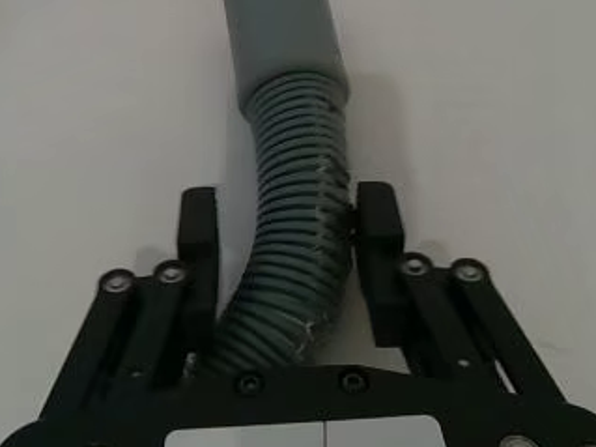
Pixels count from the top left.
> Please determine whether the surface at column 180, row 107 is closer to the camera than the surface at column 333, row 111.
No
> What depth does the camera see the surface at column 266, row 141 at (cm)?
About 16.5 cm.
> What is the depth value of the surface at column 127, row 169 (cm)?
Depth: 18.6 cm.
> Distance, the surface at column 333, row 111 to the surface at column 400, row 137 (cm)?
Roughly 2.7 cm.
